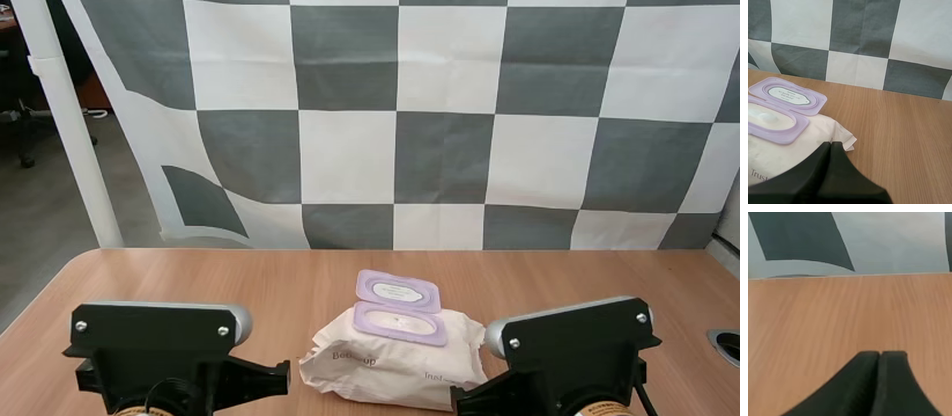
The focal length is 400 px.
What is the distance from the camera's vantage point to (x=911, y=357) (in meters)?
0.333

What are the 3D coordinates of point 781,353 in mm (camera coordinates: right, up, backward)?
(-57, -34, -363)

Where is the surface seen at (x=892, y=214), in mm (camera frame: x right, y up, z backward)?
(47, 110, -438)

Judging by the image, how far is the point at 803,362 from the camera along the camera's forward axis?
0.350 metres

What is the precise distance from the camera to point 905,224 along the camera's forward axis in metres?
0.440

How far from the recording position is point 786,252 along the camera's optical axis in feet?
1.683

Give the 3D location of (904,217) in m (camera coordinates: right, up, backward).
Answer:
(0.060, 0.107, -0.436)

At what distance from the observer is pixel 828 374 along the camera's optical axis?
13.10 inches

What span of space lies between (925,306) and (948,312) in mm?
24

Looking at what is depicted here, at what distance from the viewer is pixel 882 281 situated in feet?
1.450

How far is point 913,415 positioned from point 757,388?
26.3cm

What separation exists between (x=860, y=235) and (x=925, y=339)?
171 millimetres

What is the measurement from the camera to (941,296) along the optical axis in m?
0.401

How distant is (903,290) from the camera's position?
420mm

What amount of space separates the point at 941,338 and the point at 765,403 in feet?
0.492

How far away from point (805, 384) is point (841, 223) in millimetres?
212

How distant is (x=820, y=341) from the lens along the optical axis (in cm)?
37.0

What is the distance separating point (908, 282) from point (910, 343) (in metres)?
0.105
